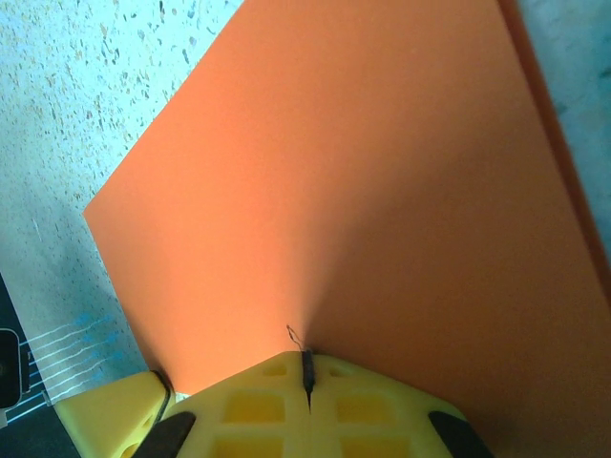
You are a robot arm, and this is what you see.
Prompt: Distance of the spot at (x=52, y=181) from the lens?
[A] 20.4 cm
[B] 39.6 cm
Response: [A] 20.4 cm

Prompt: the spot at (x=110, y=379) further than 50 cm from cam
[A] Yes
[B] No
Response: [B] No

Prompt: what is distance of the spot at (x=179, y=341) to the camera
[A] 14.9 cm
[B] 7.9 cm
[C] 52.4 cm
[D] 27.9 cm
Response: [A] 14.9 cm

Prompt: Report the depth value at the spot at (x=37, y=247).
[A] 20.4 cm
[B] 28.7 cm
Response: [B] 28.7 cm

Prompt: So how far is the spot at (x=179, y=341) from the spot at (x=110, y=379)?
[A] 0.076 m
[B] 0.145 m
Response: [B] 0.145 m

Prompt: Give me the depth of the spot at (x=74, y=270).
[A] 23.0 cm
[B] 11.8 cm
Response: [A] 23.0 cm

